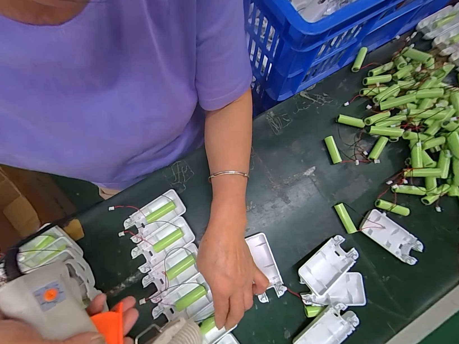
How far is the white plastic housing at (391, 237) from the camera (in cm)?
33.3
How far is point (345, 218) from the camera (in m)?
0.336
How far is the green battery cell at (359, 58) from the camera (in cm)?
40.3
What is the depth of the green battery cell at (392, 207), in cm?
34.1
